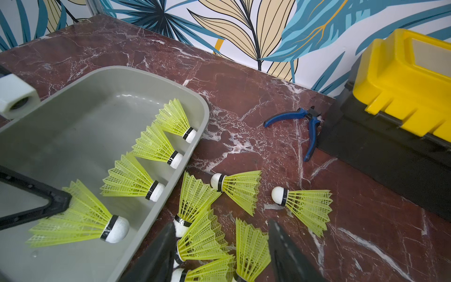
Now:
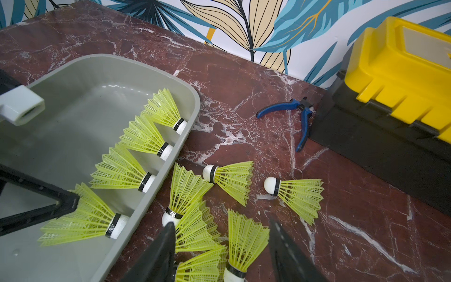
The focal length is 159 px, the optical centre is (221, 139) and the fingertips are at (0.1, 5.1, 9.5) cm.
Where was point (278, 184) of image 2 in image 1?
[286, 194]
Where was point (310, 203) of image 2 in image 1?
[318, 215]
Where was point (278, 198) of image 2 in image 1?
[286, 208]
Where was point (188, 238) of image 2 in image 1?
[196, 246]
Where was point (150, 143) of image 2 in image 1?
[160, 151]
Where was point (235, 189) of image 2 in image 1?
[242, 198]
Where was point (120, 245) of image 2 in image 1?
[132, 252]
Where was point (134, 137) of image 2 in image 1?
[145, 146]
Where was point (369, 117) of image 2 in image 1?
[379, 128]
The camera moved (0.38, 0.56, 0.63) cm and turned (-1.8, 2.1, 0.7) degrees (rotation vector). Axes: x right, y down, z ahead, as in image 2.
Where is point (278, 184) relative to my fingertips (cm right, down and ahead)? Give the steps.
Same point in image 1: (286, 194)
Lens distortion: small
Corrected for the turn = (286, 194) rotated by (1.8, -2.1, -0.7) degrees = (279, 187)
Disparity in y = 187 - 184 = 3 px, too small to triangulate
Depth by eye ≈ 24.8 cm
Right of the camera ≈ 9.0 cm
Down from the camera ≈ 6.6 cm
From the fingertips = (right, down, depth) - fingertips = (9.0, 6.6, 24.8) - (0.1, 5.1, 9.5) = (8.9, 1.5, 15.3) cm
Between the fingers? no
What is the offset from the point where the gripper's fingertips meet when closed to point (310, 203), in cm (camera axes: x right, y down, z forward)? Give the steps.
Same point in image 1: (318, 215)
Lens distortion: small
Corrected for the turn = (318, 215) rotated by (1.8, -2.1, -0.7) degrees = (310, 206)
Disparity in y = 206 - 203 = 3 px, too small to triangulate
Depth by eye ≈ 21.6 cm
Right of the camera ≈ 12.1 cm
Down from the camera ≈ 8.2 cm
From the fingertips = (right, down, depth) - fingertips = (12.1, 8.2, 21.6) - (0.1, 5.1, 9.5) = (12.0, 3.1, 12.1) cm
Between the fingers? no
